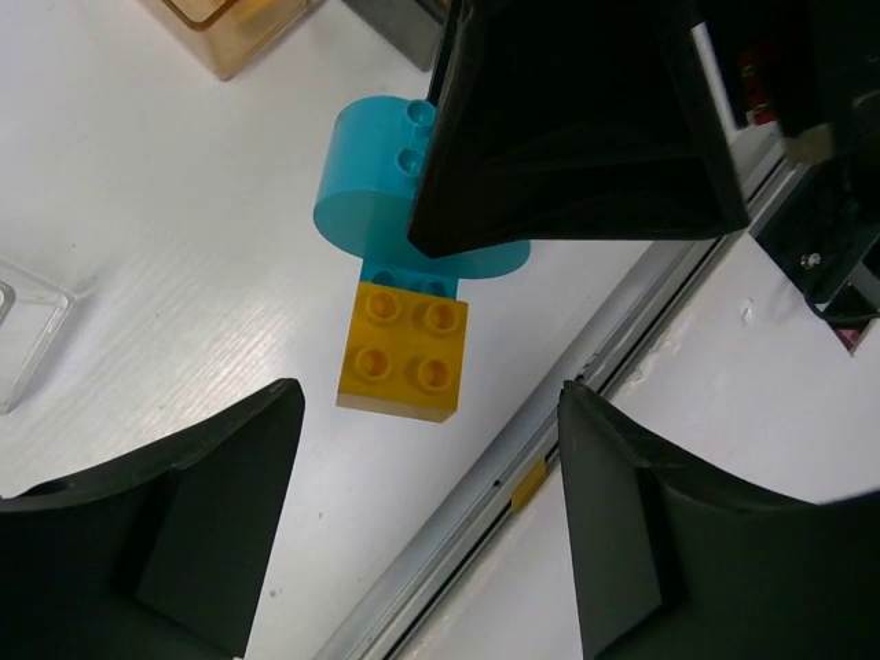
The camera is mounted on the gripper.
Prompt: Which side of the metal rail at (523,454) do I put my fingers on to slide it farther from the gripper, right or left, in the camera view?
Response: left

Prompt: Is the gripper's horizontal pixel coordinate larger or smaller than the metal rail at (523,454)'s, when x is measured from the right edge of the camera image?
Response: larger

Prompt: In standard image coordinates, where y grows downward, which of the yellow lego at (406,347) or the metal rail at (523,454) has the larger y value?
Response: the metal rail

